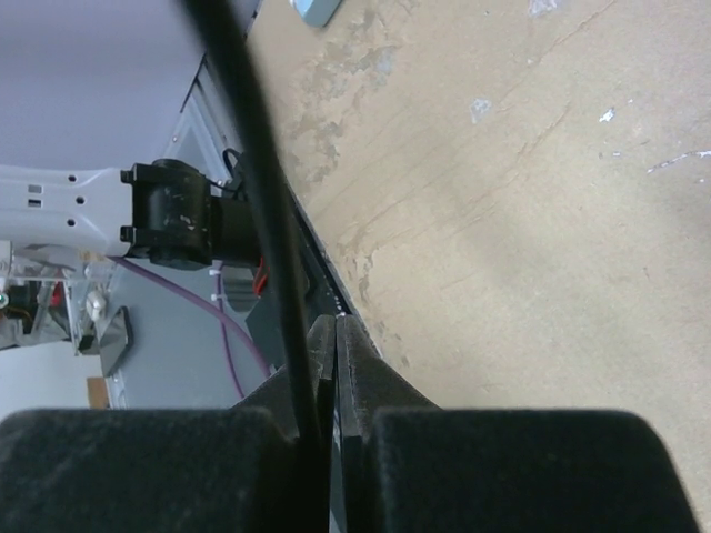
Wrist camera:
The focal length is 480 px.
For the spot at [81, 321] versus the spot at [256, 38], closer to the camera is the spot at [256, 38].
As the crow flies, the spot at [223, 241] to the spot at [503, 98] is 267 mm.
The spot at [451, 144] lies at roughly 347 mm from the camera.
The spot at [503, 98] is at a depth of 318 mm.
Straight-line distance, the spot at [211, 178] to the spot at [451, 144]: 352 mm.
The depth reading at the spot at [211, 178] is 596 mm.
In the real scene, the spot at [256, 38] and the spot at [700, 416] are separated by 547 mm, point to point.
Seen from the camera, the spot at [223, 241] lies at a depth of 445 mm.
